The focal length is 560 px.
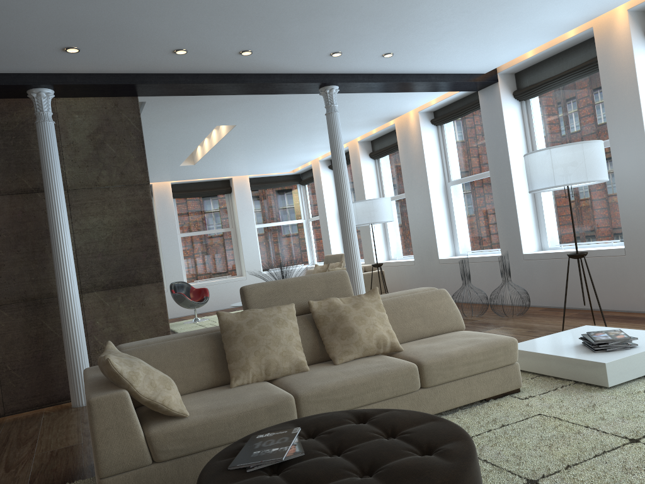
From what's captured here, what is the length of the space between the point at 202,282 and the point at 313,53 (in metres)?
8.43

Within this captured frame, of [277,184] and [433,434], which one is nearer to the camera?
[433,434]

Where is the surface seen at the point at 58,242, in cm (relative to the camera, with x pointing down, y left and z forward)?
(1, 239, 505)

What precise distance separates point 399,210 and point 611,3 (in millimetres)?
5410

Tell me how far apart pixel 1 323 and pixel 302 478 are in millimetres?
4287

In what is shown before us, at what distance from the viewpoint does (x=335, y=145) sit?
20.6 ft

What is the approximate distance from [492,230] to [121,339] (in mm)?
5237

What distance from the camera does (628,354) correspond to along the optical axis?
3.53 meters

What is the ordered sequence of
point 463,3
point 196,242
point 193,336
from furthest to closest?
point 196,242, point 463,3, point 193,336

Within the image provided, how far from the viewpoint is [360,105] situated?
25.6ft

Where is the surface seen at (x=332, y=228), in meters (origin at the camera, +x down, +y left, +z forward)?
(-0.30, -0.22, 12.33)

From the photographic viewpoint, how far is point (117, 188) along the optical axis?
557 centimetres

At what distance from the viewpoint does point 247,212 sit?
13152mm

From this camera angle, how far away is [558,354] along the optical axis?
377cm

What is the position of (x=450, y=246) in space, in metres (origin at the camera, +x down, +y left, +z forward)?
(0.07, -2.02, 8.84)

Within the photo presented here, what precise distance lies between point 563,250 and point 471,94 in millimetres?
2690

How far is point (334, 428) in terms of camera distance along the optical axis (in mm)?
2367

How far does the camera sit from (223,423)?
2.79 m

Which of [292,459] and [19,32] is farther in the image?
[19,32]

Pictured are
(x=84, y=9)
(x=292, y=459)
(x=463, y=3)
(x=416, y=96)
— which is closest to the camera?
(x=292, y=459)

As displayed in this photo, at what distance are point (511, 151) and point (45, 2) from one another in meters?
5.48

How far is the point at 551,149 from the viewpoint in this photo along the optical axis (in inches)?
197

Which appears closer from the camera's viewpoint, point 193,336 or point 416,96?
point 193,336
